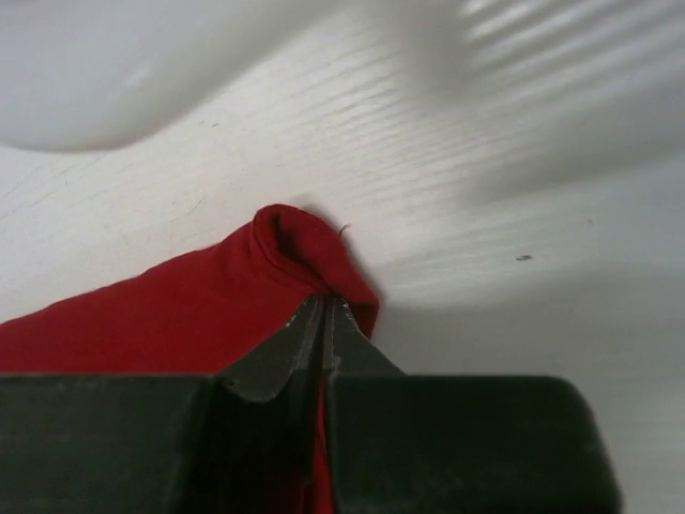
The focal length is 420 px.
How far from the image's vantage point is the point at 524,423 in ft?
0.11

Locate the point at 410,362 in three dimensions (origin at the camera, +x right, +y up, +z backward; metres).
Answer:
(0.024, -0.036, -0.151)

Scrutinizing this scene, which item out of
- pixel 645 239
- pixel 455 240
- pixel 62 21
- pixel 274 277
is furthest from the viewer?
pixel 62 21

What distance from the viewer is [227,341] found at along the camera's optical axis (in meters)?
0.18

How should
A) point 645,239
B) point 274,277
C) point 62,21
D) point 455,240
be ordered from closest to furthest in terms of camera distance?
point 645,239 → point 455,240 → point 274,277 → point 62,21

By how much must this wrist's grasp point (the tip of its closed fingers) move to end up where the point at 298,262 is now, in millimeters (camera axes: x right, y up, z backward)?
(-10, 17, -4)

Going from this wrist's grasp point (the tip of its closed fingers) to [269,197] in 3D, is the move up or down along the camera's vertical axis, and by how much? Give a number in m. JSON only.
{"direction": "up", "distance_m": 0.042}

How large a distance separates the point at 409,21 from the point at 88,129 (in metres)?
0.16

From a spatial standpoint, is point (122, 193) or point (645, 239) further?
point (122, 193)

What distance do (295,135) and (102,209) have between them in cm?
12.1

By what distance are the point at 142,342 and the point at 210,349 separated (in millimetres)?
44

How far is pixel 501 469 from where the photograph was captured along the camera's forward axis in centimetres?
3.1

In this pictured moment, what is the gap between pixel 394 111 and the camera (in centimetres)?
13.1

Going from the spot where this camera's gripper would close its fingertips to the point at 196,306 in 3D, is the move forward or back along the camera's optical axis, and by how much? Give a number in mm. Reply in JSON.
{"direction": "forward", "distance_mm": 35}

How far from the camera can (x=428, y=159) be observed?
0.426 feet

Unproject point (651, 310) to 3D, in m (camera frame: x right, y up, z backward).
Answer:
(0.084, -0.013, -0.113)

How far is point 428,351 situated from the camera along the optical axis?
147 millimetres

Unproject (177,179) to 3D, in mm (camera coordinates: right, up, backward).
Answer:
(-72, 36, -181)

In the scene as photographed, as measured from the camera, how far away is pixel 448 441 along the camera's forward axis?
3.2 centimetres

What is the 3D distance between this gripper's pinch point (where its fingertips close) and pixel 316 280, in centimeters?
1.1

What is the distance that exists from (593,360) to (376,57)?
4.45 inches

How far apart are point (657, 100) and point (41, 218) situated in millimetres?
282

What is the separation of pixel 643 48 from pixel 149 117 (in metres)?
0.17

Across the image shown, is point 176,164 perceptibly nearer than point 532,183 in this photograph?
No

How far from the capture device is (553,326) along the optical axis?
12.6 cm

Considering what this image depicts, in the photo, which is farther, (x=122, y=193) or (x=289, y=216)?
(x=122, y=193)

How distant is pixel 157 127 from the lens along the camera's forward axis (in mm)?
178
